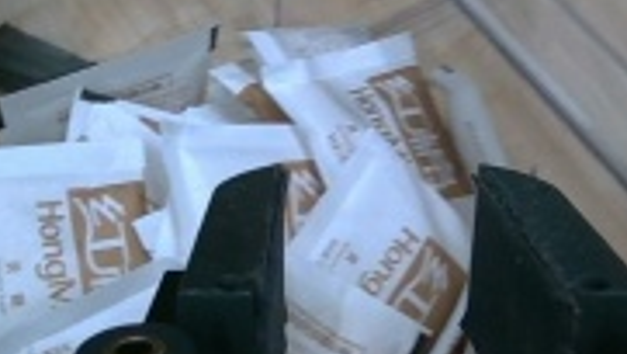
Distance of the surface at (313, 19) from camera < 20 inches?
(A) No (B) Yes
B
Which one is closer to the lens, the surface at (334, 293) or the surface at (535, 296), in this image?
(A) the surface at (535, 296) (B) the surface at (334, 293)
A
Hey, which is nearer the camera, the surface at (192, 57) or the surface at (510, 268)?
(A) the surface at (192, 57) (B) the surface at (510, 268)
B
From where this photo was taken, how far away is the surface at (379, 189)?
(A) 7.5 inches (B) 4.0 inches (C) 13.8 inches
A
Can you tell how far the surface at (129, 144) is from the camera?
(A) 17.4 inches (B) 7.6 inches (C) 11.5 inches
B
